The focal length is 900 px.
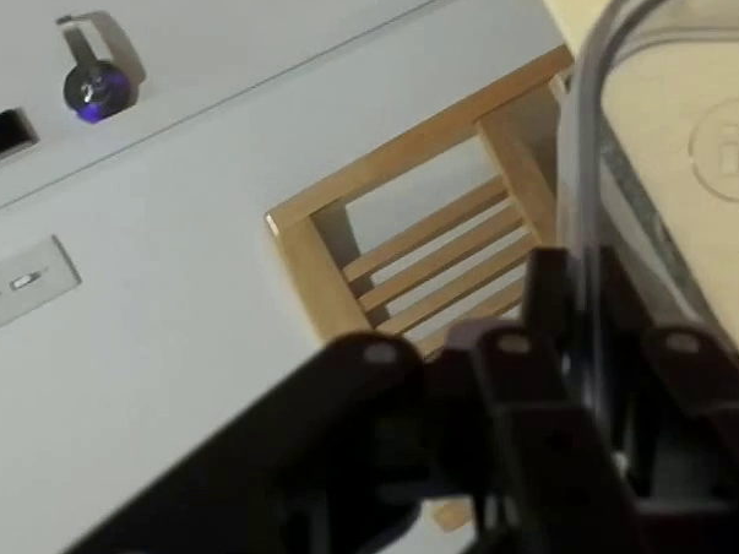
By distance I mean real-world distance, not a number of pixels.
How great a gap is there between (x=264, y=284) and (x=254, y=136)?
220 mm

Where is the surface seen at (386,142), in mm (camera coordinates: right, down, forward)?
(25, -191, 1266)

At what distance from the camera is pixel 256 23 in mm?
1353

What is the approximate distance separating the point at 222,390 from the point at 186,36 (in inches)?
20.57

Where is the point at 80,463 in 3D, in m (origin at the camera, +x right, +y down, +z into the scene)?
(-0.388, 0.250, 1.247)

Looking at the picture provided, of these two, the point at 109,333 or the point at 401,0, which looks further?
the point at 401,0

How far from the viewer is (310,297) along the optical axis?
4.120ft

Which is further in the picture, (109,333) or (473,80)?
(473,80)

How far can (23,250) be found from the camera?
1.244 m

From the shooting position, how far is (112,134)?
1.289 metres

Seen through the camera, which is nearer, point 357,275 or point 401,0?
point 357,275

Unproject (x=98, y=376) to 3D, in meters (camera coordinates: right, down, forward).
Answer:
(-0.369, 0.135, 1.258)

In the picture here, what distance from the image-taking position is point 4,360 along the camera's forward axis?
4.032 feet

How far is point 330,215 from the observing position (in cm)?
129.7

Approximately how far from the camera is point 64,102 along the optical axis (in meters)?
1.283

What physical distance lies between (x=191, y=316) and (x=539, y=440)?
122.4 cm

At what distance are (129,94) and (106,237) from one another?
209 mm

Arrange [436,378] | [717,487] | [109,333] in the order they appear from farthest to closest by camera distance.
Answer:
[109,333], [436,378], [717,487]

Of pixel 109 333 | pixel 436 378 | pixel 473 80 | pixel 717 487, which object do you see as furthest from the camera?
pixel 473 80

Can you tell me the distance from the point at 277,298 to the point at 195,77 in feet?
1.141

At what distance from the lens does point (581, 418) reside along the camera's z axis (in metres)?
0.104

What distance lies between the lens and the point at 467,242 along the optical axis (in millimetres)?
1302

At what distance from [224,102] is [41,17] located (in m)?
0.282
